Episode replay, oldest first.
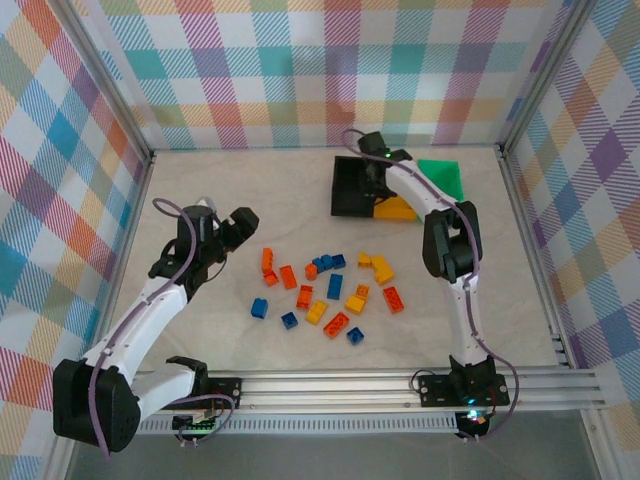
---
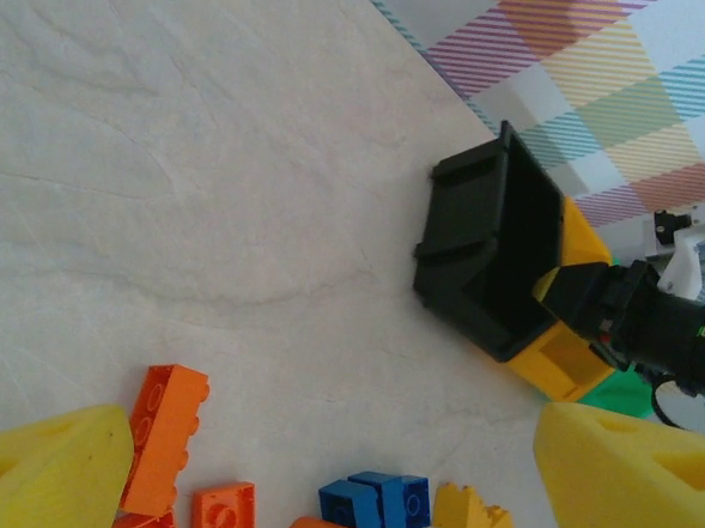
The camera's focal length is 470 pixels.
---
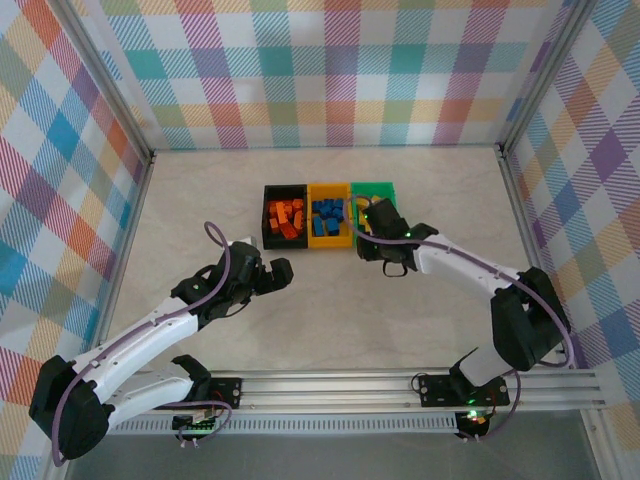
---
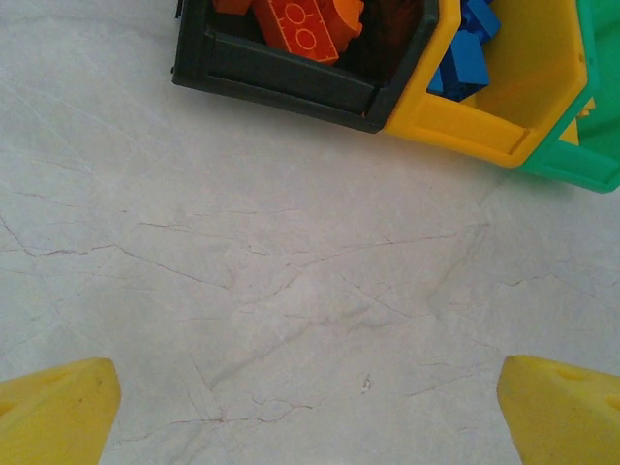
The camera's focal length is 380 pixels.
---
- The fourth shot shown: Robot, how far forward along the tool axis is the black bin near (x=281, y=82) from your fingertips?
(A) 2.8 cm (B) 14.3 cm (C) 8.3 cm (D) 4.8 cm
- B
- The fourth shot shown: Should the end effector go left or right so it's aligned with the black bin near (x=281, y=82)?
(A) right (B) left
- B
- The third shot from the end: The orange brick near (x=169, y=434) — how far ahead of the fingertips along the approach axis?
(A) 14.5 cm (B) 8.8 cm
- B
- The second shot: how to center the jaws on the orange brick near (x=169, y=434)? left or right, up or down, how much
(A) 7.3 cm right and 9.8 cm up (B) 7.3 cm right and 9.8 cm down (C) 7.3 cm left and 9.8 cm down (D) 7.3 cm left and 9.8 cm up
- C
